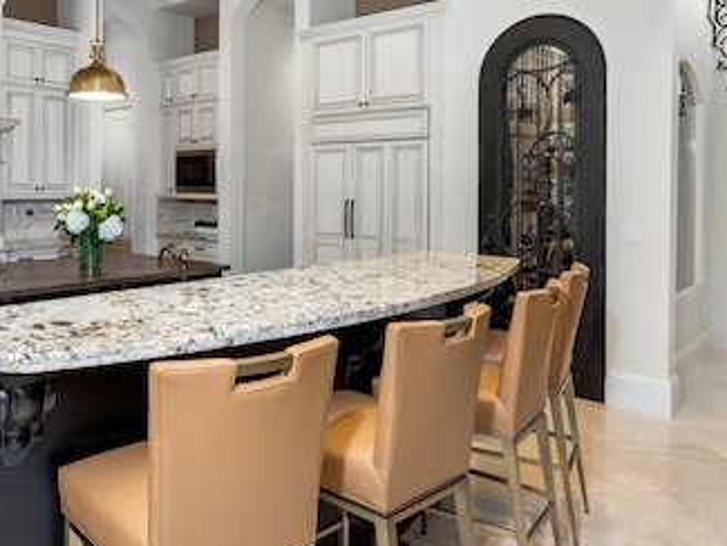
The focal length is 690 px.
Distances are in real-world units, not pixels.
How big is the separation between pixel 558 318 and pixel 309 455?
4.93ft

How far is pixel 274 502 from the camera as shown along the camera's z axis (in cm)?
144

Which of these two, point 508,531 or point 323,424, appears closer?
point 323,424

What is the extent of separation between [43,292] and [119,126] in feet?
14.3

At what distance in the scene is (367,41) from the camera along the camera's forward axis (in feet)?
17.2

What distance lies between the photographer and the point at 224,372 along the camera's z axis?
1266 mm

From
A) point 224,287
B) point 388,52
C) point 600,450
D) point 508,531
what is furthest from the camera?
point 388,52

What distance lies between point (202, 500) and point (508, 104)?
13.2ft

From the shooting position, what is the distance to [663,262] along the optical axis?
444cm

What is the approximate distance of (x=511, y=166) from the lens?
4.82 meters

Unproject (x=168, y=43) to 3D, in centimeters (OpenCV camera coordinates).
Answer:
(-207, -244, 686)

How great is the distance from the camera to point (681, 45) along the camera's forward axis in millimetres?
4499

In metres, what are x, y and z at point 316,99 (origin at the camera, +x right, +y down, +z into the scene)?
(-0.40, -1.44, 5.57)

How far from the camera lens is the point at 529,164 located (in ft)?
15.7

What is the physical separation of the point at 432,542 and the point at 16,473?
1.75m

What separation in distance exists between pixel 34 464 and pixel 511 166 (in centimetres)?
386

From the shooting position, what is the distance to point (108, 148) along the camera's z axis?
726 cm

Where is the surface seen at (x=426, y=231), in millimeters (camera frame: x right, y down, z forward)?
(431, -322, 5182)

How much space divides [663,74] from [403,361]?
3.41 metres

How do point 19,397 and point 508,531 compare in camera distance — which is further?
point 508,531

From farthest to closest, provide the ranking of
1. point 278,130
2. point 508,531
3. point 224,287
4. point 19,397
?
point 278,130 → point 508,531 → point 224,287 → point 19,397

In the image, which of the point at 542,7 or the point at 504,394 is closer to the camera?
the point at 504,394

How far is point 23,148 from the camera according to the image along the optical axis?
5414mm
